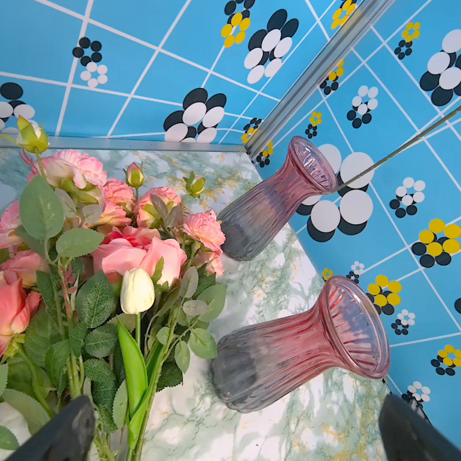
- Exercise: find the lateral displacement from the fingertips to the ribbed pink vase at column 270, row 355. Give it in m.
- 0.046m to the right
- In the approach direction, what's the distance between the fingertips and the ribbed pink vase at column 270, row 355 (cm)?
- approx. 18.3cm
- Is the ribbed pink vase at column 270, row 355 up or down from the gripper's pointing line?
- down
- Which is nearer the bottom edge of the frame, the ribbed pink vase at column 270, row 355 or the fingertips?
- the fingertips
